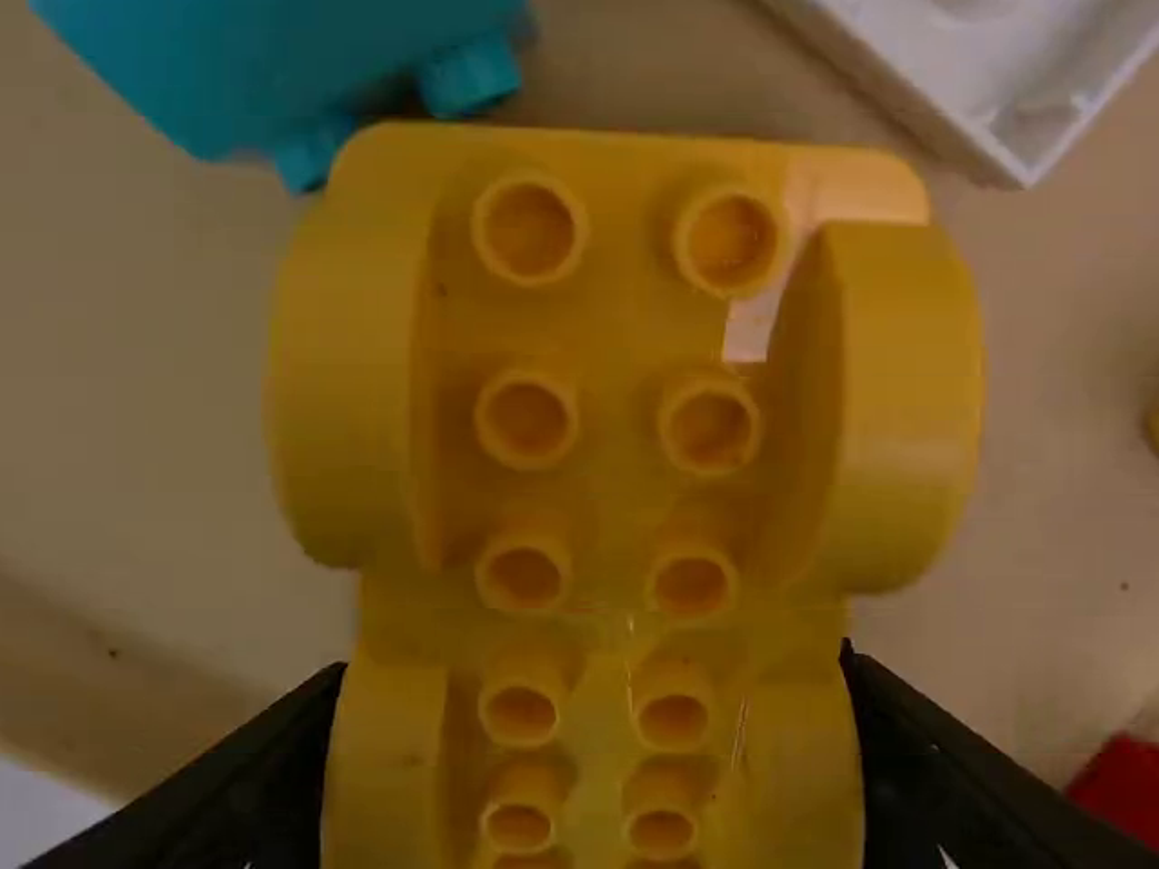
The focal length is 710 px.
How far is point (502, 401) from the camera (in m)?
0.063
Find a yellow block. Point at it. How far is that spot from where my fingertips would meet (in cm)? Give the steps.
Where the fingertips would meet: at (598, 698), depth ≈ 9.5 cm
Yellow block: at (625, 399), depth ≈ 6.5 cm
Ahead = object depth - fingertip depth = 6.5 - 9.5 = -3.0 cm
Right of the fingertips ≈ 0.2 cm
Down from the fingertips ≈ -3.8 cm
Total distance = √(ahead² + right² + down²) = √((-3.0)² + 0.2² + (-3.8)²) = 4.8 cm
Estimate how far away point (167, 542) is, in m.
0.093
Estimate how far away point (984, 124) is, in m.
0.065
